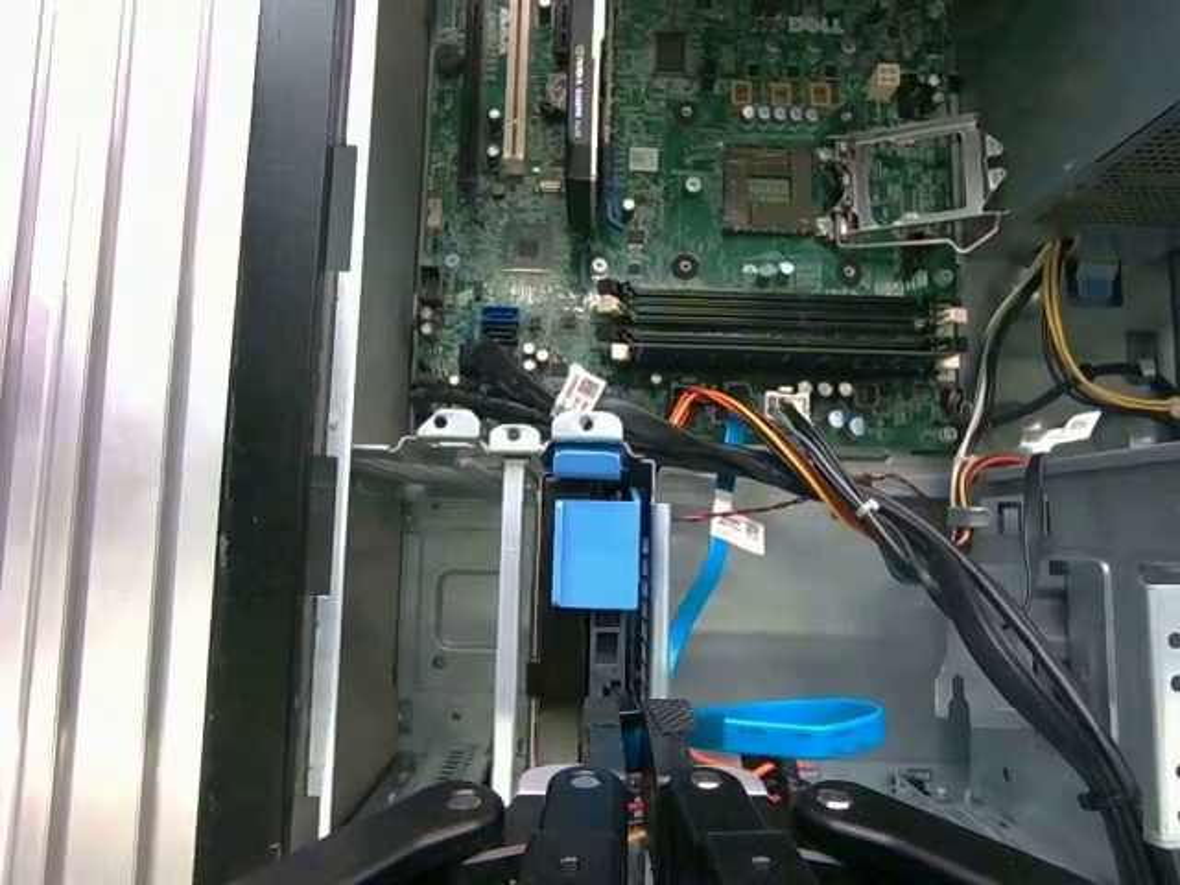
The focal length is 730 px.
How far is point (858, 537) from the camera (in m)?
0.338
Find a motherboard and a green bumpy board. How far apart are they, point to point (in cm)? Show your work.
Motherboard: pixel (640, 216), depth: about 33.3 cm
Green bumpy board: pixel (788, 74), depth: about 33.9 cm
Gap across the image: about 9.8 cm
Depth gap = 33.9 - 33.3 = 0.6 cm
Total distance = sqrt(gap across the image^2 + depth gap^2) = sqrt(9.8^2 + 0.6^2) = 9.8 cm
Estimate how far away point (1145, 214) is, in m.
0.293
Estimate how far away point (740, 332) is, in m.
0.318
